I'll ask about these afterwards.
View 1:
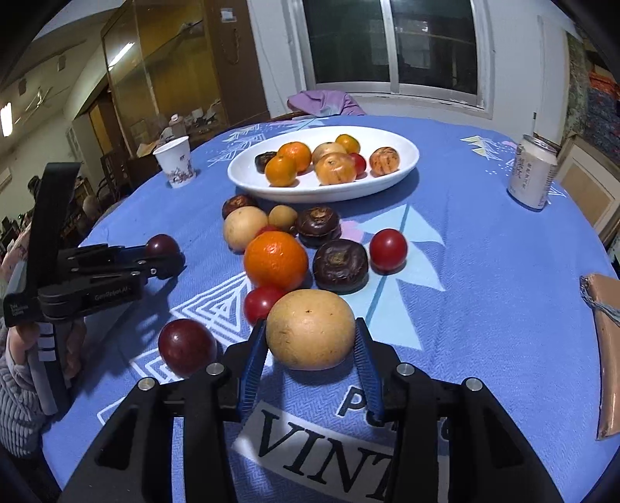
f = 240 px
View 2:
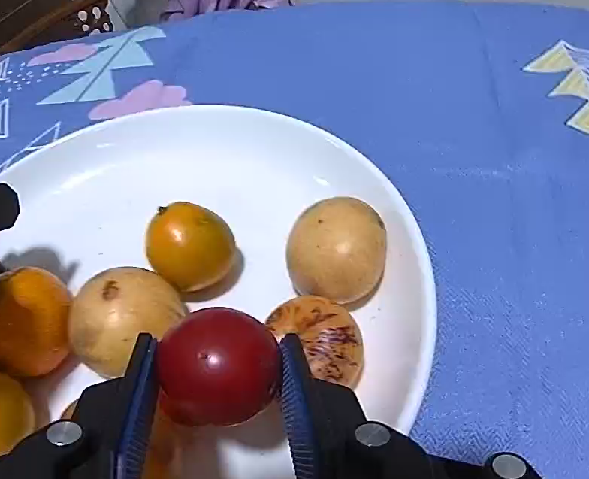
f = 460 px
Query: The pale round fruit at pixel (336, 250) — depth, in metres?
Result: 0.171
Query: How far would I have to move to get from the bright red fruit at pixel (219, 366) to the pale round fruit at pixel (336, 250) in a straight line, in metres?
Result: 0.080
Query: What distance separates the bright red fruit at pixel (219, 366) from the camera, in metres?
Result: 0.102
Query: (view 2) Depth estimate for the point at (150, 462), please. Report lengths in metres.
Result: 0.116
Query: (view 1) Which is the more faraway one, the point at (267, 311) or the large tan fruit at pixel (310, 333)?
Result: point at (267, 311)
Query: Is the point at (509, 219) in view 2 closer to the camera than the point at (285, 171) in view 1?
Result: Yep
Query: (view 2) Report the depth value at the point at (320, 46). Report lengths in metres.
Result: 0.354
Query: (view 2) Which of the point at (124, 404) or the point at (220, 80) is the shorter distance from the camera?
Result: point at (124, 404)
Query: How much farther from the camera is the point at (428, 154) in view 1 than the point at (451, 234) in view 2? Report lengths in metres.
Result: 0.112
